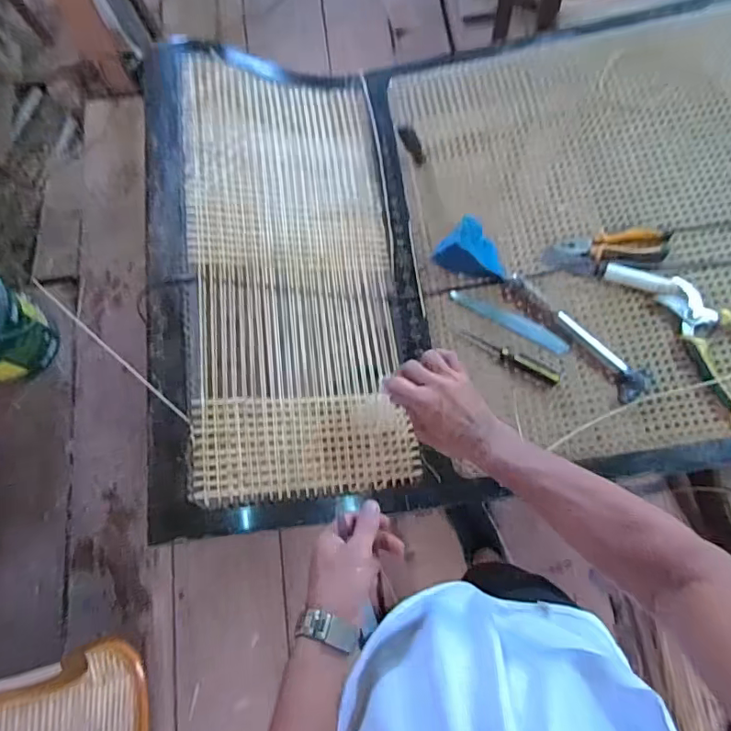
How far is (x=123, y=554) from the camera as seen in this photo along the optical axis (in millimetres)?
1473

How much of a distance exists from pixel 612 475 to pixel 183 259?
64.3 centimetres

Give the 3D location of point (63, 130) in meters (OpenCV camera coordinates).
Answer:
(-1.112, -0.865, 1.922)

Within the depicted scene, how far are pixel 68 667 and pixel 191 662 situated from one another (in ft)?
1.276

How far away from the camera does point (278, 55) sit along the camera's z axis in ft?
6.261

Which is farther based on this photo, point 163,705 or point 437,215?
point 163,705

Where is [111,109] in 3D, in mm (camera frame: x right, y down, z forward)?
(-909, -916, 1867)

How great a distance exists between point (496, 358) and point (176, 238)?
477 millimetres

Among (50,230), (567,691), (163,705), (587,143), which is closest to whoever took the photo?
(567,691)

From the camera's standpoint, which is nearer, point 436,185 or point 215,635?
point 436,185

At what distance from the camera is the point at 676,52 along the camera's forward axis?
82.3 cm

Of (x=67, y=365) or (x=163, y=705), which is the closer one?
(x=163, y=705)

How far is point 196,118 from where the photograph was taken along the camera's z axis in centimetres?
77.5

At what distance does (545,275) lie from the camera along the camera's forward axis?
30.12 inches

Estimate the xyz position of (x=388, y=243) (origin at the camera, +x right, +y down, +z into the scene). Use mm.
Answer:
(37, -190, 813)

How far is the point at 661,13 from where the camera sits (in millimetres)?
852

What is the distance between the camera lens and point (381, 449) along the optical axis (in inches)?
28.42

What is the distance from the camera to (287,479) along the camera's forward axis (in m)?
0.666

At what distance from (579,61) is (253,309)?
670 millimetres

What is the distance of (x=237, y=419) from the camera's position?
66.2 centimetres

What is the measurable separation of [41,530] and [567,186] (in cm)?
161.3

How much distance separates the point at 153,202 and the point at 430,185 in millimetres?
422

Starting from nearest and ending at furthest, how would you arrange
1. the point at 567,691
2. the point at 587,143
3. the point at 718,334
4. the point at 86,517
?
the point at 567,691 → the point at 718,334 → the point at 587,143 → the point at 86,517
